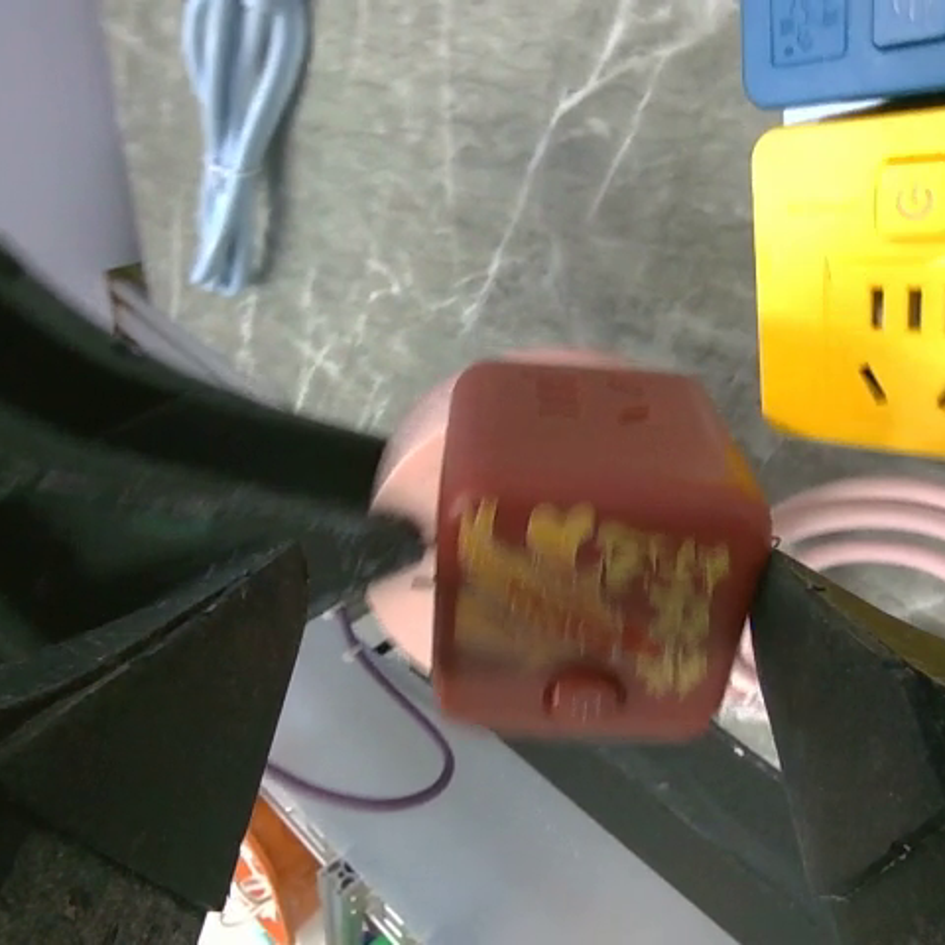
(1) Can I get the width of the red cube socket?
Solution: 0.055 metres
(2) Please tell me the depth of the red cube socket as seen from the camera.
Solution: 0.128 metres
